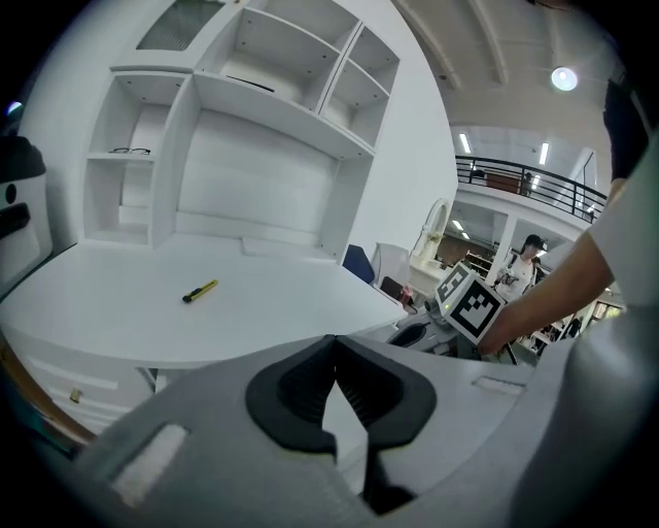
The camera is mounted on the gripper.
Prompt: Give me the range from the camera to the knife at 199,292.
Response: 24.2 cm

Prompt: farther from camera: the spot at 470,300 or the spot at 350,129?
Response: The spot at 350,129

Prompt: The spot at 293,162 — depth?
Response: 64.7 cm

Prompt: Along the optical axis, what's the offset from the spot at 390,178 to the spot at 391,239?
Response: 29.7 cm

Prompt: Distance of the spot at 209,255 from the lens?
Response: 40.6 cm

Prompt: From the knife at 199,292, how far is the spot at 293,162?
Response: 66.5 cm

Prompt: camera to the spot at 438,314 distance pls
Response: 19.5 cm

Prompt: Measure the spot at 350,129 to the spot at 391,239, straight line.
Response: 91.8 cm

